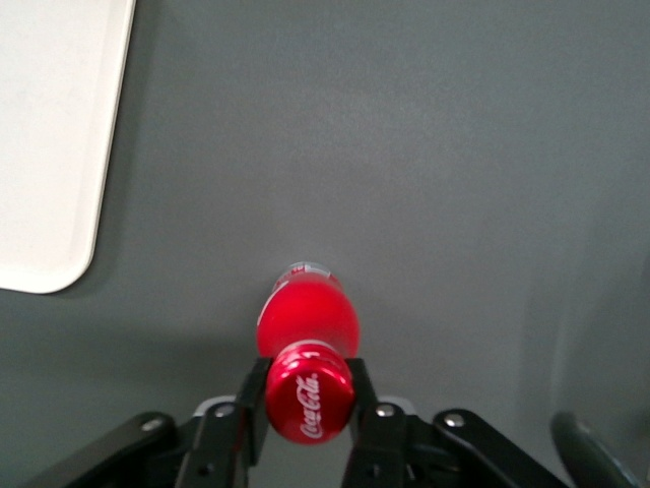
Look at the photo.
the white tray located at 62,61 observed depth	266 mm
